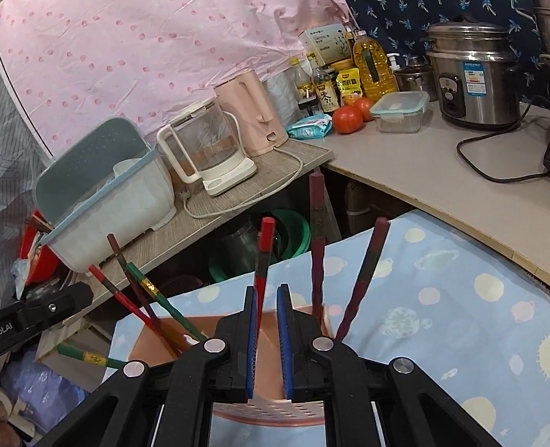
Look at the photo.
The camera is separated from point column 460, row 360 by 20.1 cm.
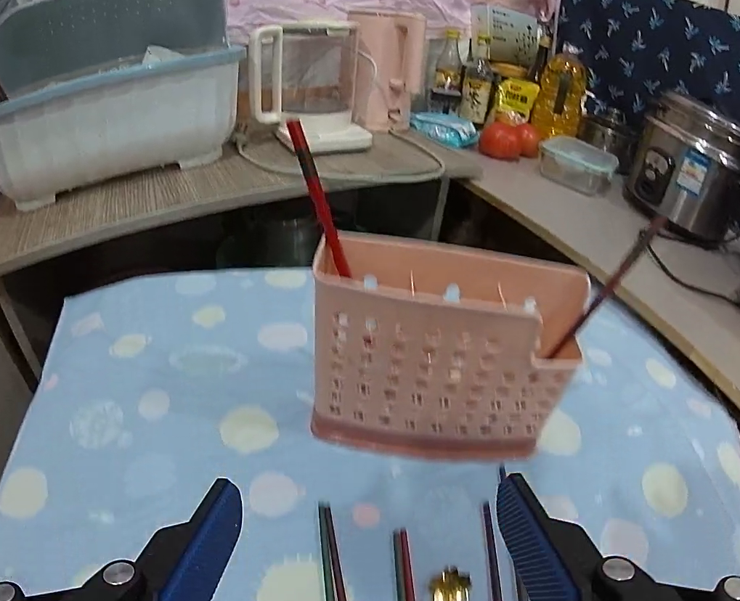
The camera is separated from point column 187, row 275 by 50.4 cm.
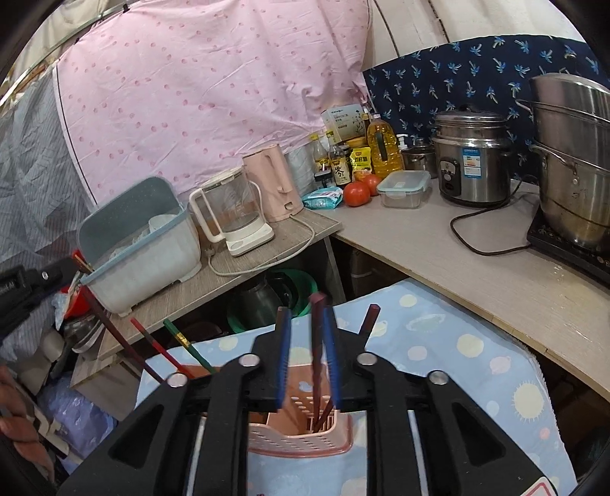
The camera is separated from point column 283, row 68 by 74.5 cm.
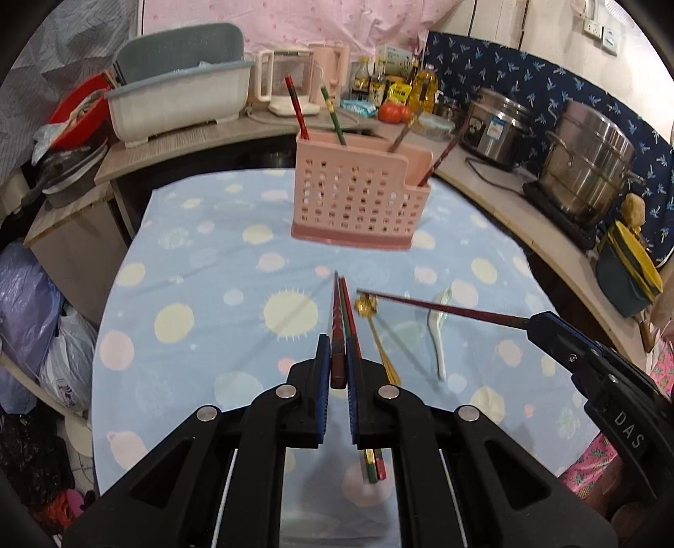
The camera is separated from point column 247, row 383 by 22.2 cm.
